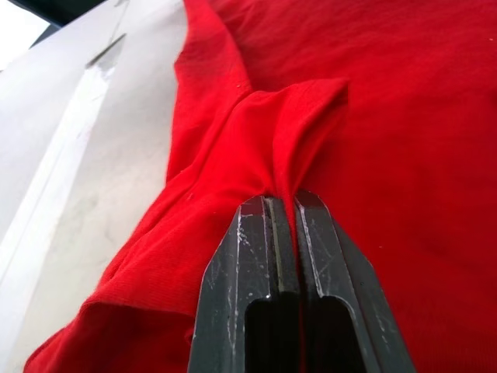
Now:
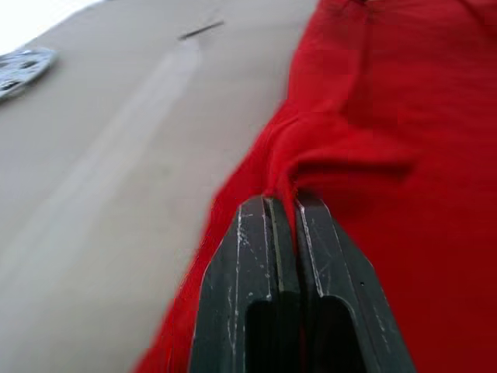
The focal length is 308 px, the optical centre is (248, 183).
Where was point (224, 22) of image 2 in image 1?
[126, 34]
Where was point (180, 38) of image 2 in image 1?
[88, 65]
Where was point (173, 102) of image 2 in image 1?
[90, 130]
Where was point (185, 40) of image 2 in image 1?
[93, 65]
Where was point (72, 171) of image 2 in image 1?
[5, 238]
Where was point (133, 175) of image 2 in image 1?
[63, 218]
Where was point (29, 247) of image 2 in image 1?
out of view
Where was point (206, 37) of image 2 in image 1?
[111, 55]
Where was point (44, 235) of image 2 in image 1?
out of view
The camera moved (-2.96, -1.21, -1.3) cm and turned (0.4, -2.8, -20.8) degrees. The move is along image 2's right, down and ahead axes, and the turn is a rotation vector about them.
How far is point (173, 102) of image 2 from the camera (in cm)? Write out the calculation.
In image 1: (90, 130)
Lens distortion: small
Without the rotation = (90, 130) rotated by (-0.4, 2.8, 20.8) degrees = (136, 85)
Parallax in x = 136 - 173 = -37 px
Pixels from centre = 136 - 248 = -112 px
Depth = (focal length × move right - pixels from centre × move ahead) / parallax = (308 × (-2.96) - (-112) × (-1.3)) / (-37) = (-911.68 - 145.6) / (-37) = -1057.28 / (-37) = 28.6 cm
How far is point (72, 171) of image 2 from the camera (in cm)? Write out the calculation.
In image 1: (5, 238)
Lens distortion: small
Without the rotation = (5, 238) rotated by (-0.4, 2.8, 20.8) degrees = (24, 154)
Parallax in x = 24 - 72 = -48 px
Pixels from centre = 24 - 248 = -224 px
Depth = (focal length × move right - pixels from centre × move ahead) / parallax = (308 × (-2.96) - (-224) × (-1.3)) / (-48) = (-911.68 - 291.2) / (-48) = -1202.88 / (-48) = 25.1 cm
